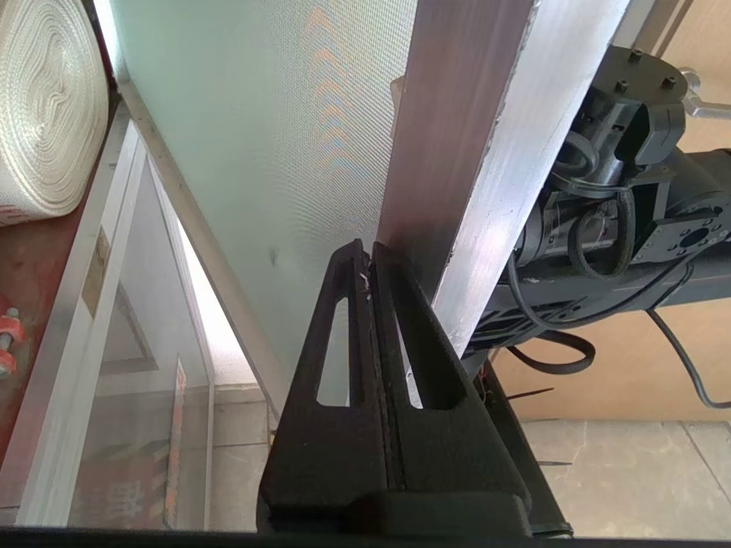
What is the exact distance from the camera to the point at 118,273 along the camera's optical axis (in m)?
0.55

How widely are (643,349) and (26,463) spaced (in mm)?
1270

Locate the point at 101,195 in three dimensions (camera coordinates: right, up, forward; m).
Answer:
(-0.296, 0.088, 0.531)

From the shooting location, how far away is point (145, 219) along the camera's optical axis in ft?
2.19

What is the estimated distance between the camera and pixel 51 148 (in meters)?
0.49

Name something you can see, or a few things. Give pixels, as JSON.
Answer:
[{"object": "door", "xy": [262, 129]}]

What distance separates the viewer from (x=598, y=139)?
0.26m

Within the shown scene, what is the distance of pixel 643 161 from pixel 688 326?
101.1 cm

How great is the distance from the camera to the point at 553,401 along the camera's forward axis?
139.5 cm

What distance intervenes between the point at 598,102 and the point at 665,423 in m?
1.62

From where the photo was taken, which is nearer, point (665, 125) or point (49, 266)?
point (665, 125)

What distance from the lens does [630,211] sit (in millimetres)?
290

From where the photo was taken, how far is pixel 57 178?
1.613 feet

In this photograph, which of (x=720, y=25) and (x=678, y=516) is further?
(x=678, y=516)

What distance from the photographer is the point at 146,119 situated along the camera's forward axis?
569 millimetres

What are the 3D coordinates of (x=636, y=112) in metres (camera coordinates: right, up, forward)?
(0.130, 0.078, 0.250)

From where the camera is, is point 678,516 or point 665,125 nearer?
point 665,125

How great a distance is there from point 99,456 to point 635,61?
53.8 centimetres
